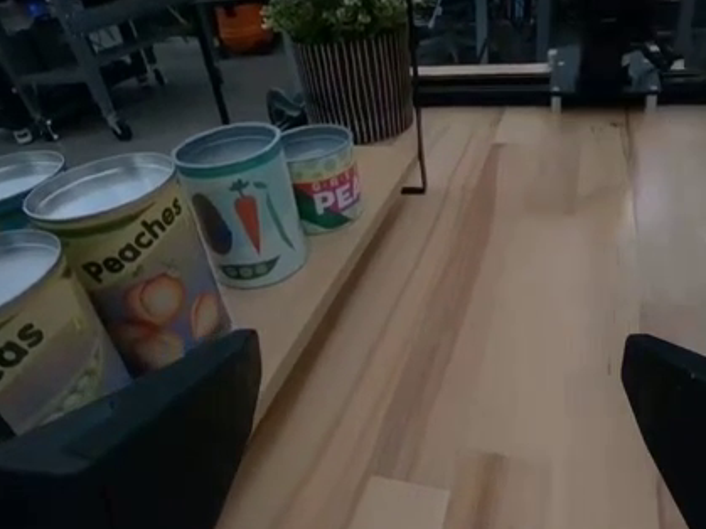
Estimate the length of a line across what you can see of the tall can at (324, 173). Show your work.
Real size ≈ 8.0 cm
Endpoints: (313, 126), (338, 227)
Size in pixels = √((338 − 313)² + (227 − 126)²) = 104 px
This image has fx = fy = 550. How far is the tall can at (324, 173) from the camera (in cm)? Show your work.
Depth = focal length × real size / size in pixels = 550 × 8.0 / 104 = 42.3 cm
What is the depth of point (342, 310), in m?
0.387
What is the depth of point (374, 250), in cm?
44.8
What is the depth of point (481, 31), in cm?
337.2
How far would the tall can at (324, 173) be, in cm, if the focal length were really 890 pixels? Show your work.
Depth = focal length × real size / size in pixels = 890 × 8.0 / 104 = 68.5 cm
